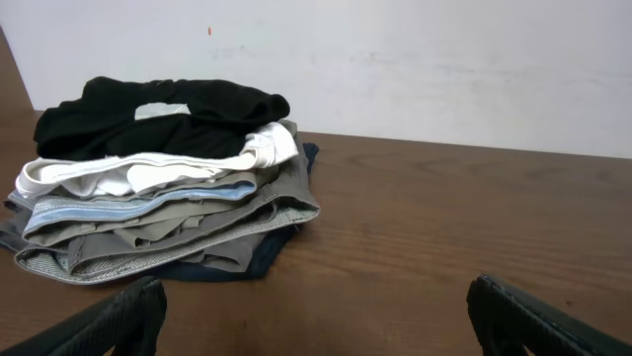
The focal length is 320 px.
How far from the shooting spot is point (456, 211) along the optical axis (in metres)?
0.433

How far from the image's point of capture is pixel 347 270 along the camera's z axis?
326 mm

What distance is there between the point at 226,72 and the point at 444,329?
1.671 ft

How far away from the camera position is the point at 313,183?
0.464m

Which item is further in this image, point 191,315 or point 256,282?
point 256,282

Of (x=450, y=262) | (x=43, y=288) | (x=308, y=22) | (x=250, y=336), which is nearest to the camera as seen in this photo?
(x=250, y=336)

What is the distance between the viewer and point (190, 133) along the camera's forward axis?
0.270 metres

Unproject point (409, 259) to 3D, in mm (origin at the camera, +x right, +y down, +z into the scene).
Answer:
(98, 88, 347)

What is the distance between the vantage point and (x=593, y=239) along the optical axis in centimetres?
40.1

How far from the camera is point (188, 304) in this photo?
278mm

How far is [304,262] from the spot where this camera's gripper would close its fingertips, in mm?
242

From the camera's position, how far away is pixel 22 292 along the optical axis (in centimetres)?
27.3

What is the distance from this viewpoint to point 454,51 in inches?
21.27

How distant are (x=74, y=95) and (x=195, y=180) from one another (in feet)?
1.690

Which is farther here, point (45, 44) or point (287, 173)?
point (45, 44)

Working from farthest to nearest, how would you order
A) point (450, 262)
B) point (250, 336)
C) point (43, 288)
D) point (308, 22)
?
1. point (308, 22)
2. point (450, 262)
3. point (43, 288)
4. point (250, 336)

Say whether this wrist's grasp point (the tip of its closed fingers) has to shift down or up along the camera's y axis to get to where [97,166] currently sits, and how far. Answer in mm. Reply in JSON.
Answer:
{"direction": "up", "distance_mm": 42}

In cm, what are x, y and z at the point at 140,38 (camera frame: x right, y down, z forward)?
(-30.1, -23.7, 53.7)

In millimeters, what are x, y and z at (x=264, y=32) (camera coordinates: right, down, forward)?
(-91, -243, 531)

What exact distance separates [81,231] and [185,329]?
11.0cm

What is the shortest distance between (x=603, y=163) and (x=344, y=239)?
0.581 metres

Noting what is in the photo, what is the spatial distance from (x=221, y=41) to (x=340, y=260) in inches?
16.54

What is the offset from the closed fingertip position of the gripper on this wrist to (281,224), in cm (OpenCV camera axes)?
(-3.1, 0.7, 18.3)

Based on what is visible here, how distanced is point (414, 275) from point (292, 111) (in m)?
0.383

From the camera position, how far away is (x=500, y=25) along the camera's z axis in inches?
20.38

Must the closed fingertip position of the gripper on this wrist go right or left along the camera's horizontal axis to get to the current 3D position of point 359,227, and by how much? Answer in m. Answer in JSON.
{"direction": "right", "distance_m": 0.050}

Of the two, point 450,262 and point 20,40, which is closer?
point 450,262
